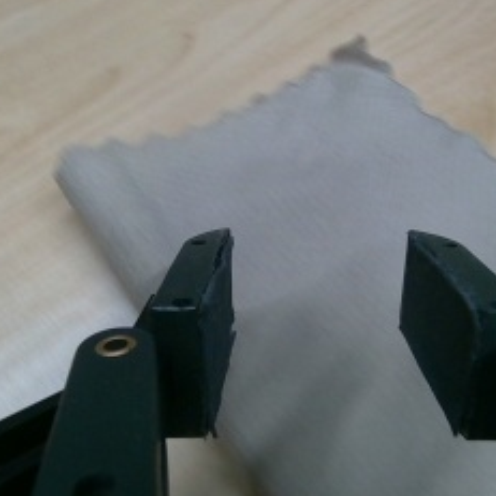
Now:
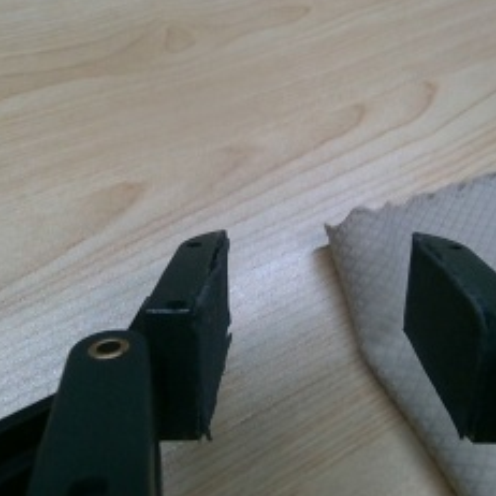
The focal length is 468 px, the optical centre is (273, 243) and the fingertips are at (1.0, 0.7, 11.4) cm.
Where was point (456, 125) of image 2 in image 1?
[215, 67]
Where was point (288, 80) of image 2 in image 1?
[40, 57]
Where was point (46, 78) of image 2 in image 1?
out of view
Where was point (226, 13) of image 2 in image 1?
out of view
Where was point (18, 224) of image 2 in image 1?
out of view
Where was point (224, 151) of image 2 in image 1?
out of view
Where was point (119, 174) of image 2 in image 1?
out of view
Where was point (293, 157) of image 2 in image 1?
[40, 129]
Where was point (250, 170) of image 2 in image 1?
out of view
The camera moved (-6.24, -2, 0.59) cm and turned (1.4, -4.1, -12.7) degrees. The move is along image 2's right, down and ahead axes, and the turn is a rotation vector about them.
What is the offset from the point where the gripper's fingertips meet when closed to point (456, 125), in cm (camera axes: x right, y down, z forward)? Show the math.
In image 1: (215, 67)
Lens distortion: small
Without the rotation = (215, 67) rotated by (-1.4, 4.1, 12.7) degrees = (287, 76)
Shift in x = 287 - 456 = -169 px
Pixels from centre = 287 - 273 = 14 px
Depth = (focal length * move right - pixels from centre * move ahead) / shift = (468 * (-6.24) - 14 * 0.59) / (-169) = (-2920.32 - 8.26) / (-169) = -2928.58 / (-169) = 17.3 cm
Right of the camera = (x - centre x) * depth / focal length = (456 - 273) * 17.3 / 468 = 6.8 cm
Down from the camera = (y - centre y) * depth / focal length = (125 - 243) * 17.3 / 468 = -4.4 cm
Offset = (right, down, depth) - fingertips = (6.8, -4.4, 17.3) - (1.0, 0.7, 11.4) = (5.8, -5.1, 5.9) cm
Between the fingers? no
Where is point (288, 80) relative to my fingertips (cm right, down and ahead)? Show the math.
In image 1: (40, 57)
Lens distortion: small
Without the rotation = (40, 57) rotated by (-1.4, 4.1, 12.7) degrees = (125, 34)
Shift in x = 125 - 288 = -163 px
Pixels from centre = 125 - 273 = -148 px
Depth = (focal length * move right - pixels from centre * move ahead) / shift = (468 * (-6.24) - (-148) * 0.59) / (-163) = (-2920.32 - (-87.32)) / (-163) = -2833 / (-163) = 17.4 cm
Right of the camera = (x - centre x) * depth / focal length = (288 - 273) * 17.4 / 468 = 0.6 cm
Down from the camera = (y - centre y) * depth / focal length = (80 - 243) * 17.4 / 468 = -6.1 cm
Offset = (right, down, depth) - fingertips = (0.6, -6.1, 17.4) - (1.0, 0.7, 11.4) = (-0.4, -6.8, 6.0) cm
Between the fingers? no
